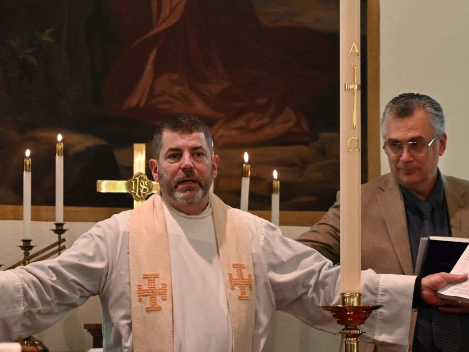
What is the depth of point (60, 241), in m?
4.734
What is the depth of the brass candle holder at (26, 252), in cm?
461.7
